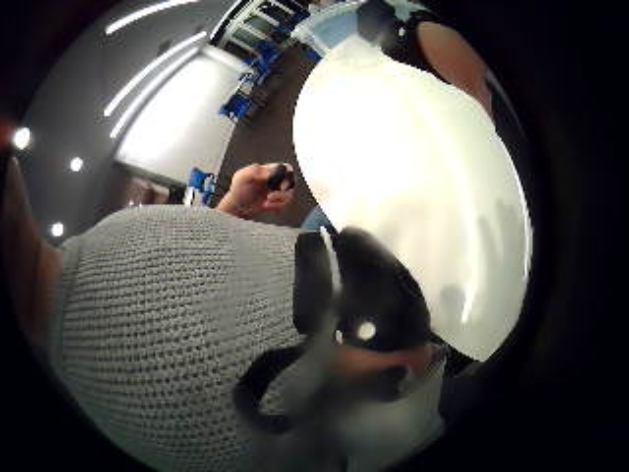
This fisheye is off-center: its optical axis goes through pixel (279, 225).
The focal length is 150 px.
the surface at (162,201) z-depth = 3.10 meters
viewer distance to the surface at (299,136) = 0.35 meters
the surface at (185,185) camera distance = 4.08 meters
